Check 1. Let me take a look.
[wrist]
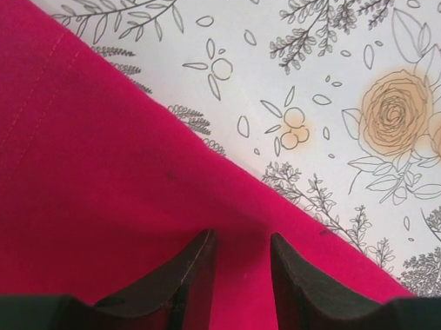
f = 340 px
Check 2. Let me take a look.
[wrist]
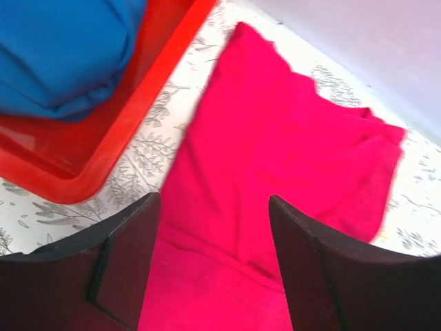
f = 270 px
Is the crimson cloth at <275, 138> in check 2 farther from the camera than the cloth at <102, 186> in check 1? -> Yes
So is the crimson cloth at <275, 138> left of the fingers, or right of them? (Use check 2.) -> Right
